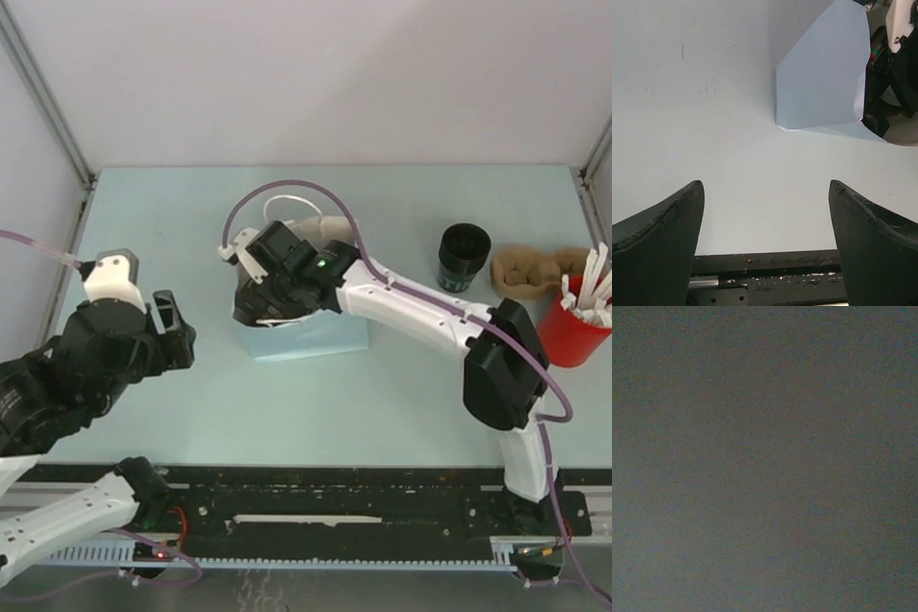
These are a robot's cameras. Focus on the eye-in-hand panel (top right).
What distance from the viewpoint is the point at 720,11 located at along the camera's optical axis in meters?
0.46

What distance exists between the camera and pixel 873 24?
0.22 m

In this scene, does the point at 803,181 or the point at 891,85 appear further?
the point at 803,181

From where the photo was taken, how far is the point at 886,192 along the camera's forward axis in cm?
47.1

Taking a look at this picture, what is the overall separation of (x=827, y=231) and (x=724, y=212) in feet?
0.56

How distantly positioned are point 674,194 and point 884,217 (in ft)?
0.29

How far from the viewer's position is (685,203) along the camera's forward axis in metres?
0.12

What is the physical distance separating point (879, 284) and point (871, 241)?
1.3 centimetres

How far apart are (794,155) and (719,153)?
0.12 metres

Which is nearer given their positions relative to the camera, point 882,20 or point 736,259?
point 882,20

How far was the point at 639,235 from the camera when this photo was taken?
79 millimetres

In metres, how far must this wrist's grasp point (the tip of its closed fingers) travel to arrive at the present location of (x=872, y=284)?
0.07

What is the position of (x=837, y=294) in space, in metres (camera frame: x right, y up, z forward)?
(0.115, -0.225, 0.430)

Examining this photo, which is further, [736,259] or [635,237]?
[736,259]

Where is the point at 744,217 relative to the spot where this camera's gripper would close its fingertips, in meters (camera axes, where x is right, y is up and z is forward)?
(-0.031, -0.081, 0.273)

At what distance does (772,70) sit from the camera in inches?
18.13

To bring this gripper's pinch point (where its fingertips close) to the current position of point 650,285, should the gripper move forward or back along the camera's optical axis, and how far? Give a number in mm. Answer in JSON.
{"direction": "back", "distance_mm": 67}

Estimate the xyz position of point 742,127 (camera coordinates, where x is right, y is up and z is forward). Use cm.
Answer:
(-3.6, 4.1, 43.9)

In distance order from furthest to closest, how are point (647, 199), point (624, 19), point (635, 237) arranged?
1. point (624, 19)
2. point (647, 199)
3. point (635, 237)

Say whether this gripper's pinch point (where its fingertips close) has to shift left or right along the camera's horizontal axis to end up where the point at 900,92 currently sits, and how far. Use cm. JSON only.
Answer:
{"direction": "right", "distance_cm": 12.0}

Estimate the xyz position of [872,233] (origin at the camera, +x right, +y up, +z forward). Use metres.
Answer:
(0.034, -0.026, 0.086)

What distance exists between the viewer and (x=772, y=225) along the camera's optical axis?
0.43 m

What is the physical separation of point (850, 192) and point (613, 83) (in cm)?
41.3

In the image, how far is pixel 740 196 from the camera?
0.42 meters

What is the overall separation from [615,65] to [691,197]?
38.1 centimetres

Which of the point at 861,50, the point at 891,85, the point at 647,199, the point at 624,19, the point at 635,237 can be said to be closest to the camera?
the point at 635,237

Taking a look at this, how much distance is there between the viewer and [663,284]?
0.09 meters
